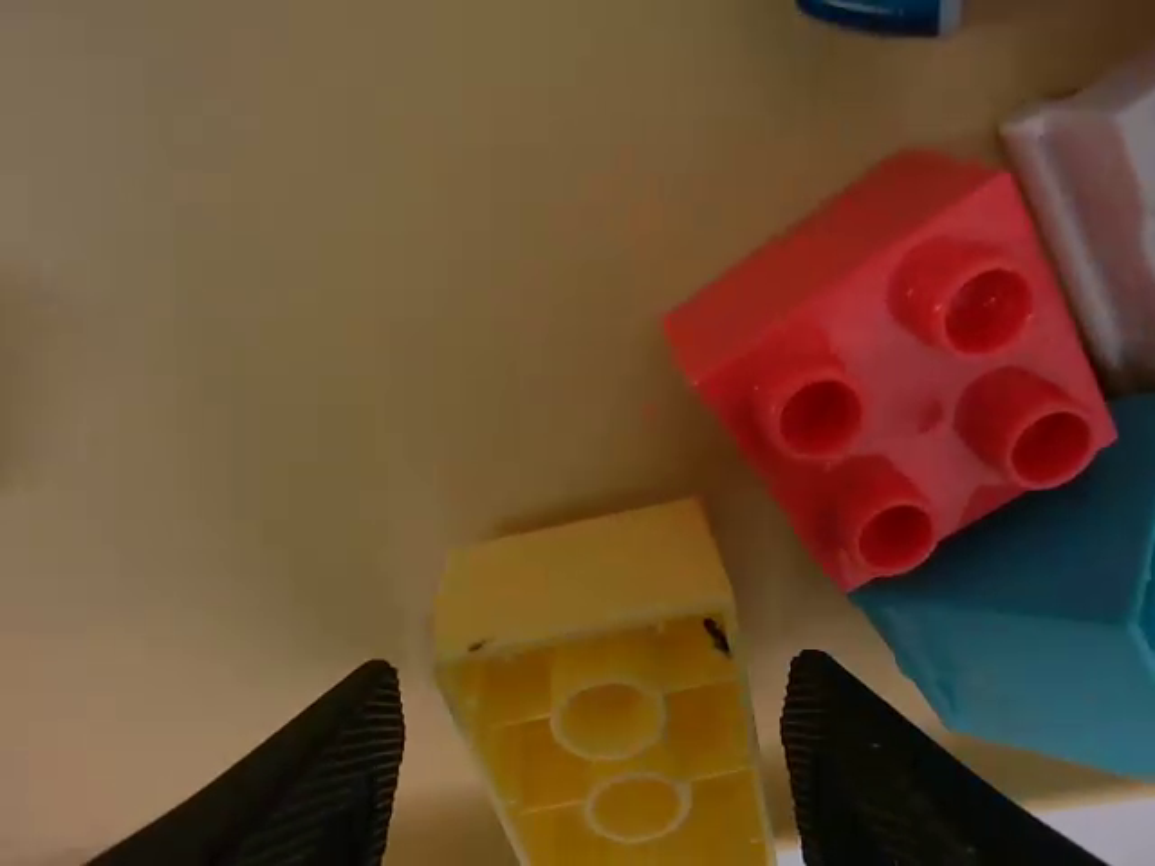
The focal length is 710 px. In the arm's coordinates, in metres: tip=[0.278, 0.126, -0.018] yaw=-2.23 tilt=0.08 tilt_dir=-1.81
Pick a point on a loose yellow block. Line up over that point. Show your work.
Loose yellow block: at (587, 585)
Where the gripper would land: (596, 695)
Error right in the image ~ -0.002 m
Error up in the image ~ 0.022 m
Image right, in the arm's axes = (cos(yaw), sin(yaw)) = (cos(-2.23), sin(-2.23)) = (-0.612, -0.790)
Image up, in the arm's axes = (-sin(yaw), cos(yaw)) = (0.790, -0.612)
Move = error right * image right + error up * image up = -0.002 * (-0.612, -0.790) + 0.022 * (0.790, -0.612) = (0.019, -0.012) m
New position = tip + move = (0.278, 0.126) + (0.019, -0.012) = (0.297, 0.114) m
Distance to move = sqrt(0.019**2 + (-0.012)**2) = 0.022 m
Lined up to begin with (within 0.02 m)? 0.022 >= 0.02, so no
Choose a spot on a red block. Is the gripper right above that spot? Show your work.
Red block: at (921, 361)
Where the gripper would land: (596, 695)
Error right in the image ~ 0.029 m
Error up in the image ~ 0.050 m
Image right, in the arm's axes = (cos(yaw), sin(yaw)) = (cos(-2.23), sin(-2.23)) = (-0.612, -0.790)
Image up, in the arm's axes = (-sin(yaw), cos(yaw)) = (0.790, -0.612)
Move = error right * image right + error up * image up = 0.029 * (-0.612, -0.790) + 0.050 * (0.790, -0.612) = (0.022, -0.054) m
New position = tip + move = (0.278, 0.126) + (0.022, -0.054) = (0.300, 0.072) m
Distance to move = sqrt(0.022**2 + (-0.054)**2) = 0.058 m
Lined up (within 0.02 m)? 0.058 >= 0.02, so no
